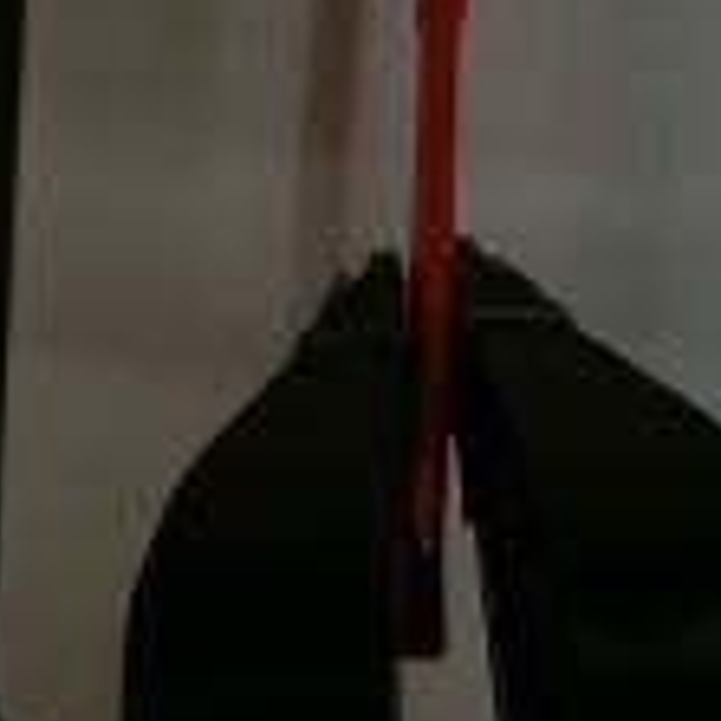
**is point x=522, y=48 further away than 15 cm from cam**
Yes

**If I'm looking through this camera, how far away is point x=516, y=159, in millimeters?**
Roughly 191 mm

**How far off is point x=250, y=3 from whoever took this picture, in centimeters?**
Roughly 20 cm

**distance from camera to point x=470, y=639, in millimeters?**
Roughly 202 mm

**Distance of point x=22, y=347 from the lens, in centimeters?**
Roughly 21 cm

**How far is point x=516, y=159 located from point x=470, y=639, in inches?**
Roughly 3 in

